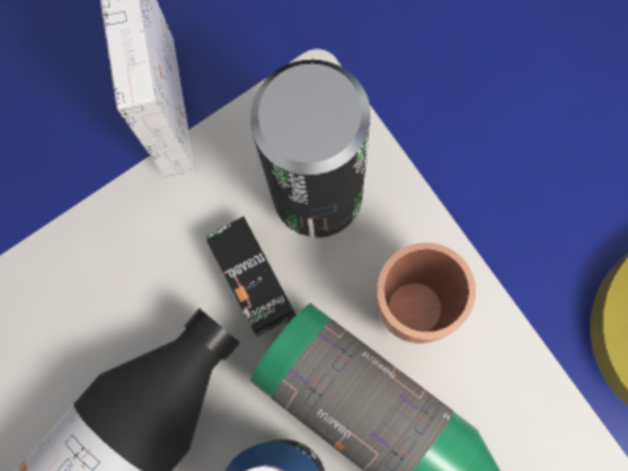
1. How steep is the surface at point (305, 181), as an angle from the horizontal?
89°
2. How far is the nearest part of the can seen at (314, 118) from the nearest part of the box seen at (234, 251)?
18 millimetres
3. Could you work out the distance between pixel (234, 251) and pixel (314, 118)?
128 millimetres
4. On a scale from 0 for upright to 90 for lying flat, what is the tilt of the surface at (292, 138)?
90°
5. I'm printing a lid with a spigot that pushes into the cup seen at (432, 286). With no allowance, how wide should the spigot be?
42 millimetres
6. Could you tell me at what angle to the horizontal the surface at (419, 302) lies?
0°
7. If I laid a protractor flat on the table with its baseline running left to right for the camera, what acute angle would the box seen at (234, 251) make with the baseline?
62°
